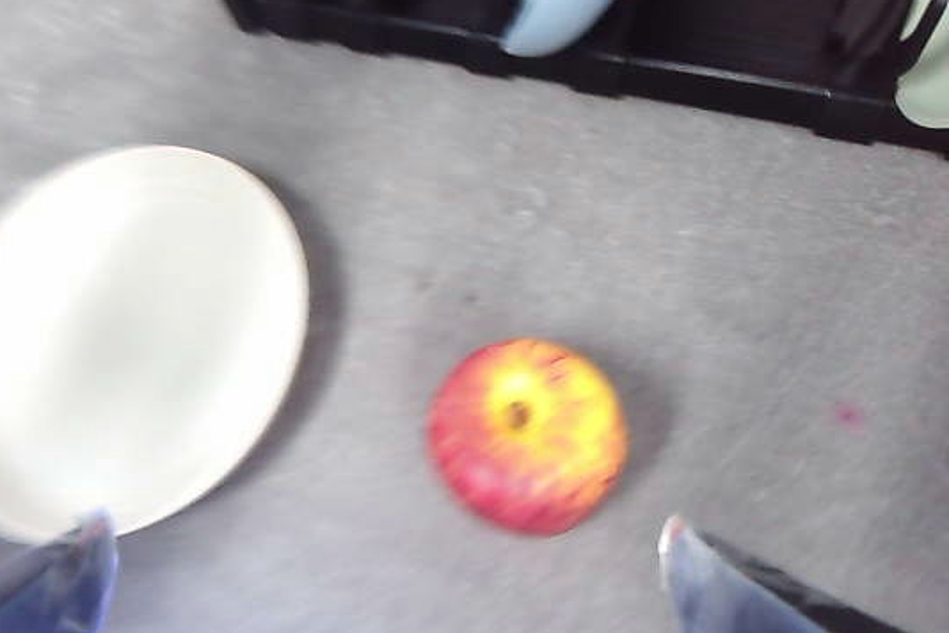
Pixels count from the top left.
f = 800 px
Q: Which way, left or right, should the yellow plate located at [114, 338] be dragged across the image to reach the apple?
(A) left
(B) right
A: (B)
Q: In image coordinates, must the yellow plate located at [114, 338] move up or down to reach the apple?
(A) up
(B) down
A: (B)
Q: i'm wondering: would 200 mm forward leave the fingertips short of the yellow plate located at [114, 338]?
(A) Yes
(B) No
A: (A)
